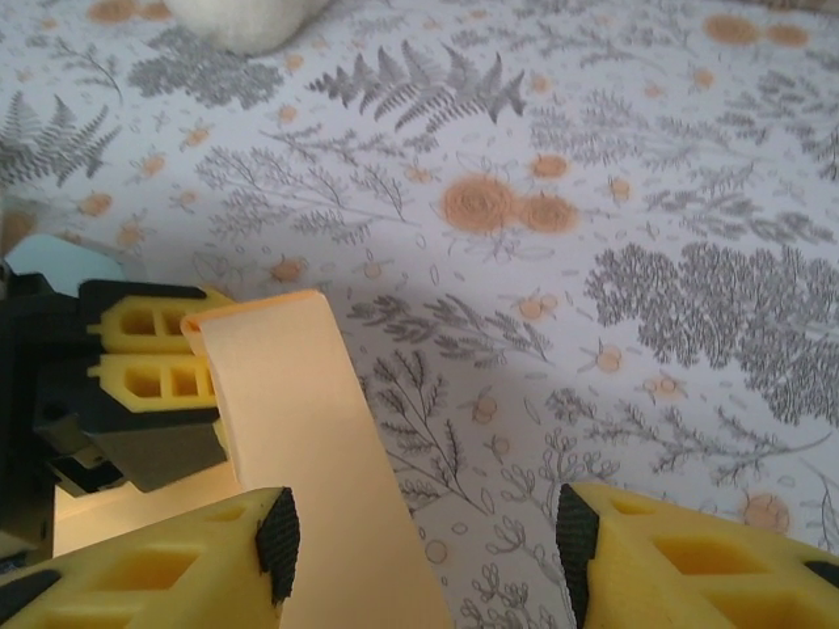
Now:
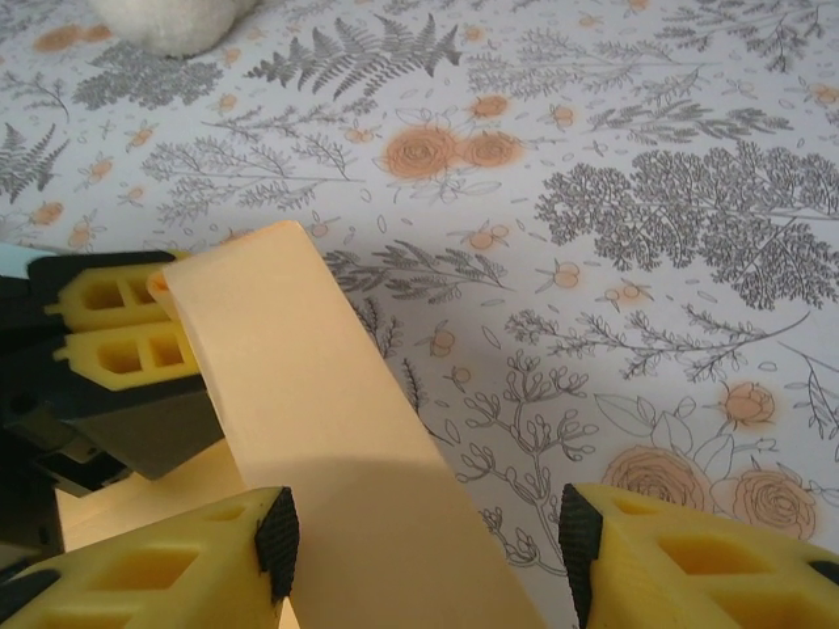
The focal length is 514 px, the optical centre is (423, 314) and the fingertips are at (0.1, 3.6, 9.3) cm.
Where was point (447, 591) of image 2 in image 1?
out of view
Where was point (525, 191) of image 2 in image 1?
[576, 264]
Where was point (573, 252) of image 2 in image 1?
[617, 335]
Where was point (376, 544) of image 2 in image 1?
out of view
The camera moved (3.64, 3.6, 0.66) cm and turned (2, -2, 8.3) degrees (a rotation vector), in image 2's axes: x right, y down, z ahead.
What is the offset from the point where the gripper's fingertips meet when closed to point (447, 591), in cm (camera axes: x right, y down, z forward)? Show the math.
In image 1: out of view, so can't triangulate
Depth by eye ≈ 9.7 cm
Right of the camera = (x - centre x) * depth / focal length = (447 - 423) * 9.7 / 514 = 0.5 cm
Down from the camera = (y - centre y) * depth / focal length = (591 - 314) * 9.7 / 514 = 5.2 cm
Offset = (right, down, depth) - fingertips = (0.5, 5.2, 9.7) - (0.1, 3.6, 9.3) = (0.4, 1.6, 0.4) cm
Between the fingers? maybe
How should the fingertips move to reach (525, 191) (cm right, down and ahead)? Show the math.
In image 1: (576, 264)
Lens distortion: small
Corrected for the turn = (576, 264) rotated by (-2, 2, -8.3) degrees = (587, 259)
Shift in y = 259 - 191 = 68 px
Pixels from centre = 259 - 314 = -55 px
Depth = (focal length * move down - pixels from centre * move ahead) / shift = (514 * 3.6 - (-55) * 0.66) / 68 = (1850.4 - (-36.3)) / 68 = 1886.7 / 68 = 27.7 cm
Right of the camera = (x - centre x) * depth / focal length = (525 - 423) * 27.7 / 514 = 5.5 cm
Down from the camera = (y - centre y) * depth / focal length = (191 - 314) * 27.7 / 514 = -6.6 cm
Offset = (right, down, depth) - fingertips = (5.5, -6.6, 27.7) - (0.1, 3.6, 9.3) = (5.4, -10.2, 18.4) cm
Between the fingers? no
